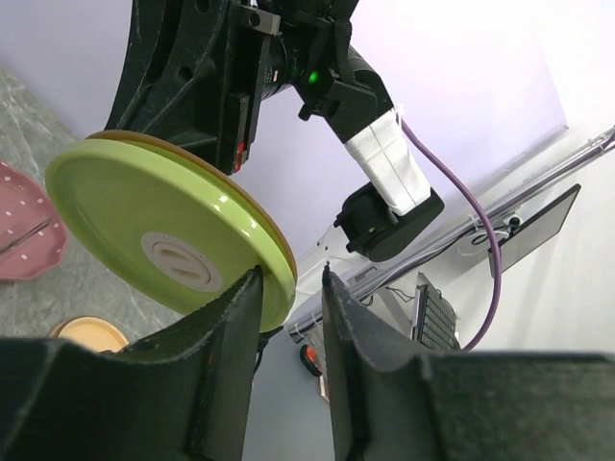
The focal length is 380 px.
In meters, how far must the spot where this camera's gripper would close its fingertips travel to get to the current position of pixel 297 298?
0.44

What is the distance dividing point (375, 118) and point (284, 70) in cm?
10.6

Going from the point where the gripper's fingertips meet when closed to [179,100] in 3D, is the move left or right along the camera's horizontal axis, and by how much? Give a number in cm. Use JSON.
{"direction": "left", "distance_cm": 5.7}

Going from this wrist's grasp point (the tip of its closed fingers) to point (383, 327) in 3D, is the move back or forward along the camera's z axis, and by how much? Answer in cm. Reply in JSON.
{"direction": "back", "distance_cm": 6.0}

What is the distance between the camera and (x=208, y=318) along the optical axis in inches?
3.68

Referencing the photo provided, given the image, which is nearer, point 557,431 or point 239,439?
point 557,431

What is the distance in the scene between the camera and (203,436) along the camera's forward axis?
0.226 ft

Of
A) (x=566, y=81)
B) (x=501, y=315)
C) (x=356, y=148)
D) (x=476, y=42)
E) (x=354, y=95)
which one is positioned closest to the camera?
(x=354, y=95)

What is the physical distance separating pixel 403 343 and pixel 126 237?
0.14m

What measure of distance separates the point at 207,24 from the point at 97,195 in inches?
3.79

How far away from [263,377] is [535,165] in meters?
0.79

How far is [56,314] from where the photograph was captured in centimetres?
46.6

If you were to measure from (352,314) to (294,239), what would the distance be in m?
0.82

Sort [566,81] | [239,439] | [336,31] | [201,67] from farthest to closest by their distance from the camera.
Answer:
[566,81], [336,31], [201,67], [239,439]

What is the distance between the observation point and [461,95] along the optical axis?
79.6 centimetres

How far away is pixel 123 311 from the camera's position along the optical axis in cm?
56.2

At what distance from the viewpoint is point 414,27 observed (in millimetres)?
724

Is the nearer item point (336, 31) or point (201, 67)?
point (201, 67)

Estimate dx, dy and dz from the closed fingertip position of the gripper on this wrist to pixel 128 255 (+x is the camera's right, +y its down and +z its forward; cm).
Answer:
(-8.2, -0.6, 3.6)

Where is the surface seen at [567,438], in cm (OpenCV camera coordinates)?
(2.1, 1.6, 2.9)

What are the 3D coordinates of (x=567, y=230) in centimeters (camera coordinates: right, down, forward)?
(69.6, -0.8, 99.2)

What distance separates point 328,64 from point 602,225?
3.408 feet

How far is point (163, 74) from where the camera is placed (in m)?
0.18

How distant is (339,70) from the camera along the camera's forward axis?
0.940ft

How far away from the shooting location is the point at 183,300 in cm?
19.9

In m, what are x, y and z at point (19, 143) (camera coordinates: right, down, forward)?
(-0.451, -0.141, 0.585)

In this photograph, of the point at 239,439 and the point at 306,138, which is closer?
the point at 239,439
